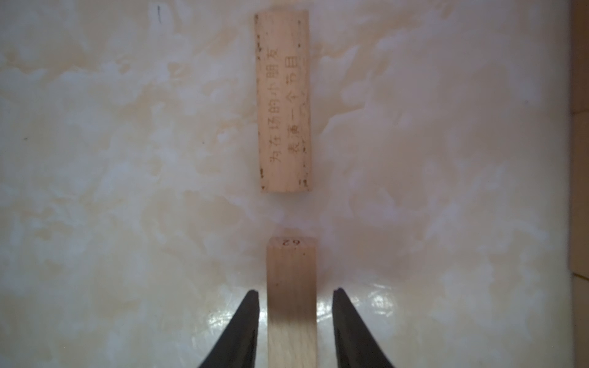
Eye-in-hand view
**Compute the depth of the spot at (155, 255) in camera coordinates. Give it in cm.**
11.8 centimeters

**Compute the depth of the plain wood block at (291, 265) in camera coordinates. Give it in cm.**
9.7 centimeters

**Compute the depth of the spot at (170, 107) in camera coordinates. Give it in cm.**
11.1 centimeters

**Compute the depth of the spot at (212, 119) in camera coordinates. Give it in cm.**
11.1 centimeters

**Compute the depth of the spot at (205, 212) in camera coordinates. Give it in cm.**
11.5 centimeters

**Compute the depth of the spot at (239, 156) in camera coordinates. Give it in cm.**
11.2 centimeters

